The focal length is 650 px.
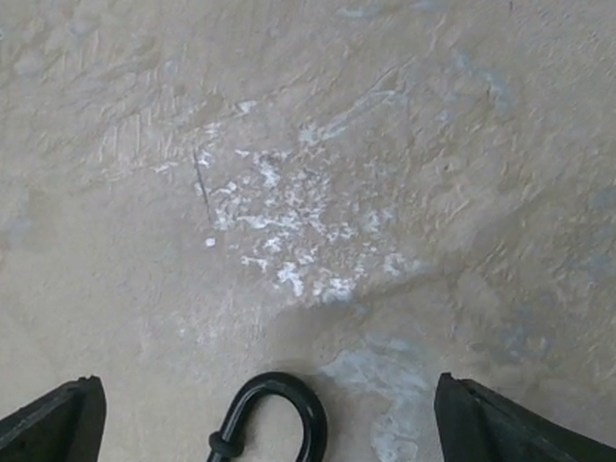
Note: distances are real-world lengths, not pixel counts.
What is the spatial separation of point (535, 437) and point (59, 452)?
0.081 meters

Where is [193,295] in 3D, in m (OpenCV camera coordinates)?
(-0.035, 0.020, 0.194)

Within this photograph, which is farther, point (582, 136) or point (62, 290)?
point (62, 290)

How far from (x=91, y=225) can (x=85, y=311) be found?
2.9 cm

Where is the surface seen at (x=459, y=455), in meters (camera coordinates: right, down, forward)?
(0.030, 0.045, 0.128)

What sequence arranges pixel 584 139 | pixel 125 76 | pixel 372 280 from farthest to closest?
pixel 125 76, pixel 372 280, pixel 584 139

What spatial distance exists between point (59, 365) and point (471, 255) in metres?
0.143

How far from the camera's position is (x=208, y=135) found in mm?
191

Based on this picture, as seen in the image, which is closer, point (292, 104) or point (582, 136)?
point (582, 136)

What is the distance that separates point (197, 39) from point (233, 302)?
7.8cm

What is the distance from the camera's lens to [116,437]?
0.681ft

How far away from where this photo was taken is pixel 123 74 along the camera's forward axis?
202 millimetres

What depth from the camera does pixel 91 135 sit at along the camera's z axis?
0.207 meters

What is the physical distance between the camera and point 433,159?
0.166 m

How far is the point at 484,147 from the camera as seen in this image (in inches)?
6.36

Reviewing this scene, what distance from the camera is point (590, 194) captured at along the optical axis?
6.02 inches

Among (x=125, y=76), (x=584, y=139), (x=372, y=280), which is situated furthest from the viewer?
(x=125, y=76)

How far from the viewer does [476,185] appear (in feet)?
0.533

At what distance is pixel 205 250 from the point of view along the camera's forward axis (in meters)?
0.192

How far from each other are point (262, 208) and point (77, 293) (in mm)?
75

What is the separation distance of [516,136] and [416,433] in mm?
80

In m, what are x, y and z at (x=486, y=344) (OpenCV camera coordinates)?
(0.045, 0.029, 0.162)

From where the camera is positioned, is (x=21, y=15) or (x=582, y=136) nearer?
(x=582, y=136)
